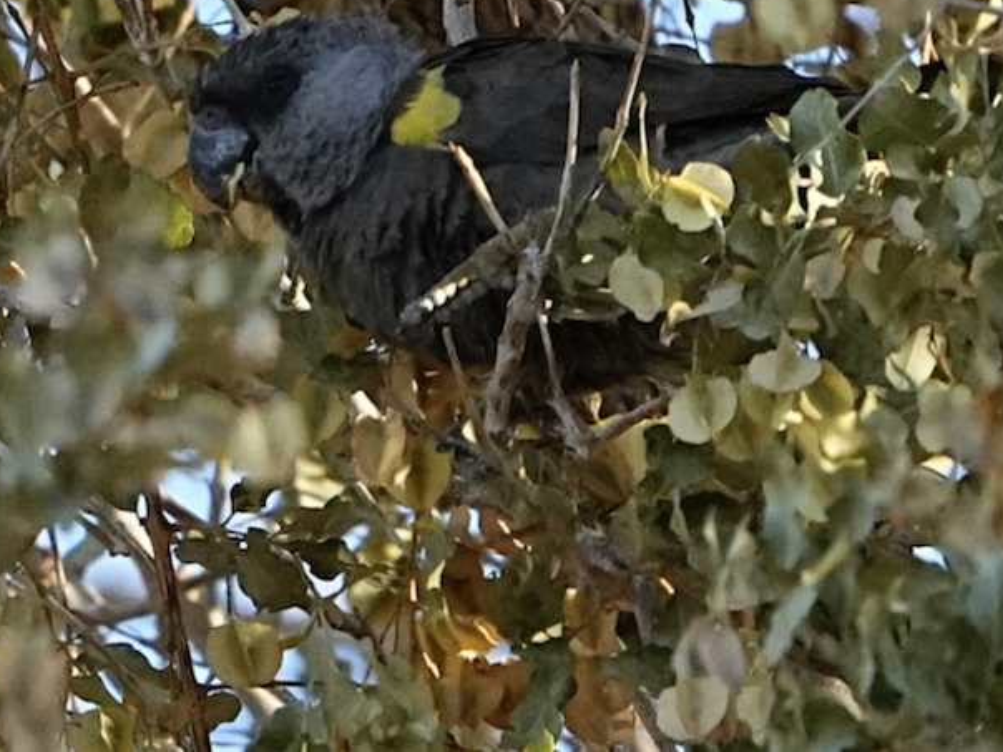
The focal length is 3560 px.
Before I go further, how long is the dark bird? Reply in plain English. Approximately 0.215 metres.
How far away from the viewer does the dark bird sit? Reply in plain English. Estimated at 1.168 metres.
